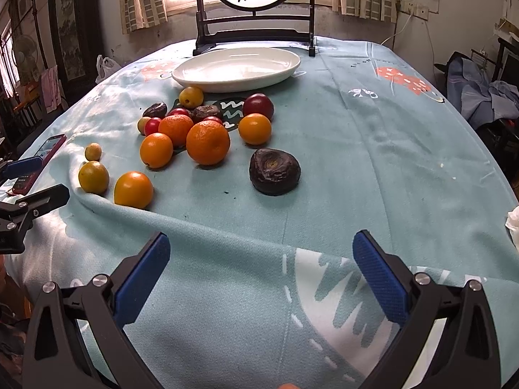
- An arrow drawn on the photo from the wrinkled dark-brown fruit at (x=274, y=170) to the yellow fruit at (x=92, y=174) points which way horizontally, right or left?
- Left
- After the yellow fruit at (x=92, y=174) and the wrinkled dark-brown fruit at (x=274, y=170) trade places, the wrinkled dark-brown fruit at (x=274, y=170) ends up on which side of where it started in the image, right or left?
- Left
